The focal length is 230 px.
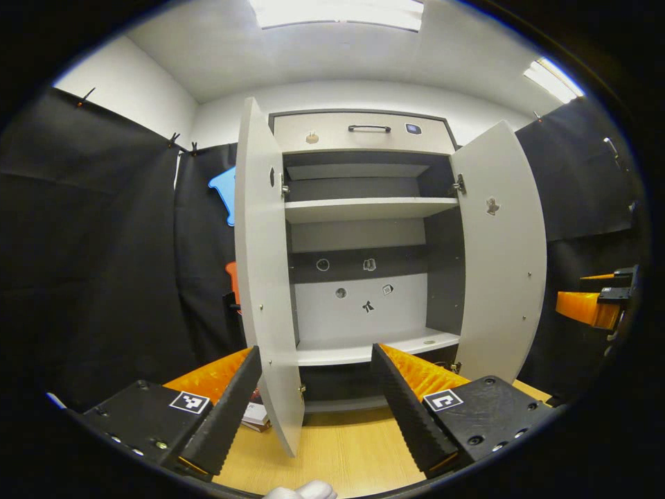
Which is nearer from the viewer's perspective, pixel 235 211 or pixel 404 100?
pixel 235 211

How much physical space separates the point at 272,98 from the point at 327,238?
1.505 metres

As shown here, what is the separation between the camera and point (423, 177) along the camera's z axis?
2.228 feet

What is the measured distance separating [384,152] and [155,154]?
0.992 metres

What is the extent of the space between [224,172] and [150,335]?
0.889m

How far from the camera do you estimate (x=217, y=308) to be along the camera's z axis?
2.779 feet

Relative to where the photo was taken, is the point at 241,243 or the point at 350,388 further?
the point at 350,388

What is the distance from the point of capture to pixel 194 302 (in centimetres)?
83.0

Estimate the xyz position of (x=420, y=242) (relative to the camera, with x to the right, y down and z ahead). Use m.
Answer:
(0.314, -0.030, 0.750)

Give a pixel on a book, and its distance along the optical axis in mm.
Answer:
(255, 414), 464 mm

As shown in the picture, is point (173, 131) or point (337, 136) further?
point (173, 131)

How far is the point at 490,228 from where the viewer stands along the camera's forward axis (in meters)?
0.384

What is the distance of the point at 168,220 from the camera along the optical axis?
0.810m

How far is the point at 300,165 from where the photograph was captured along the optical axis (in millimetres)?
551

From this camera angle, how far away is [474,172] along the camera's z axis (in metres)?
0.407

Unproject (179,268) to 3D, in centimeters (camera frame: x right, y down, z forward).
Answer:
(-68.8, 9.6, 82.7)

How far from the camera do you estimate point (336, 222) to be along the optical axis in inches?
28.65

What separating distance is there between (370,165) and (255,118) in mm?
406
